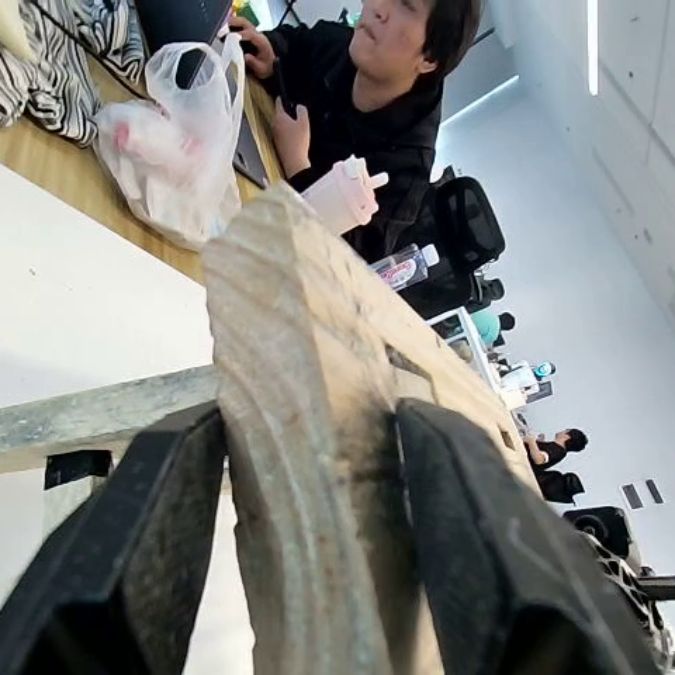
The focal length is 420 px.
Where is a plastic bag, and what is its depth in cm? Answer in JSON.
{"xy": [168, 151], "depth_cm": 40.7}
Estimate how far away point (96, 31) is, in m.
0.390
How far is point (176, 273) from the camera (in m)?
0.396
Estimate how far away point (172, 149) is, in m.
0.408
